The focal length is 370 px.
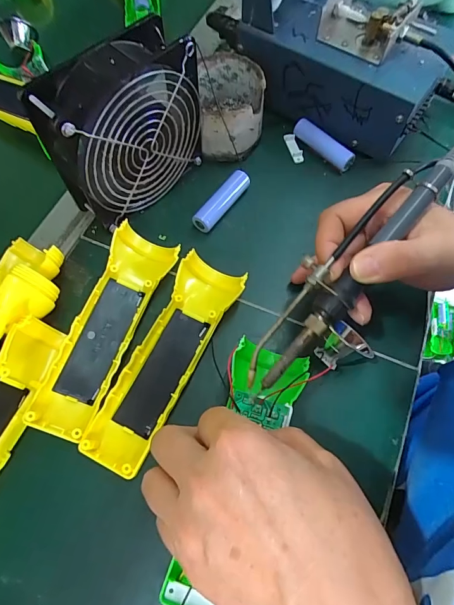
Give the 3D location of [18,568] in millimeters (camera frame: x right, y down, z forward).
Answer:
(-128, 163, 226)

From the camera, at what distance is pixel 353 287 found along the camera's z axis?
0.717ft

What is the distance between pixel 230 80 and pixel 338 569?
390mm

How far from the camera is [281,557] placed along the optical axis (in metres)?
0.14

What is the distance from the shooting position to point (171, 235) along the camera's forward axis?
32.4 centimetres

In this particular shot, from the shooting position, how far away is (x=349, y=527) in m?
0.14

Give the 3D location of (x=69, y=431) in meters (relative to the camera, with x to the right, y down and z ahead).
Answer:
(-0.109, 0.089, 0.255)

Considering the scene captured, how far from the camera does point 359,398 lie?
0.27 meters

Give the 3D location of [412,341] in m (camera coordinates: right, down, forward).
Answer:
(0.144, 0.031, 0.286)

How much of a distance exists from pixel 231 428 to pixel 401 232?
0.520ft

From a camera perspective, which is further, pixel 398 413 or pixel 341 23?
pixel 341 23

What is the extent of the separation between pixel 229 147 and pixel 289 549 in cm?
31.1

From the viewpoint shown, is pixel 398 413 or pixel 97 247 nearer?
pixel 398 413

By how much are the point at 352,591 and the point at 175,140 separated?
303 millimetres

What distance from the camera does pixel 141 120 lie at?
10.36 inches

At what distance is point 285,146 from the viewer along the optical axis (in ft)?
1.21

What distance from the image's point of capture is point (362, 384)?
27.4cm

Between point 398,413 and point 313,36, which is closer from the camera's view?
point 398,413

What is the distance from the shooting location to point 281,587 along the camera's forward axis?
134 mm

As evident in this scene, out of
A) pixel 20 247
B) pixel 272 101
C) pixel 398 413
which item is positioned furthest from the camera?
pixel 272 101

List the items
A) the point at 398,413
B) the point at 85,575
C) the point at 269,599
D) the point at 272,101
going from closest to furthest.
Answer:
1. the point at 269,599
2. the point at 85,575
3. the point at 398,413
4. the point at 272,101

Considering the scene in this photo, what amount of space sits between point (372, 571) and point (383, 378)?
164 mm

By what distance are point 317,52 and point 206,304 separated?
239 millimetres
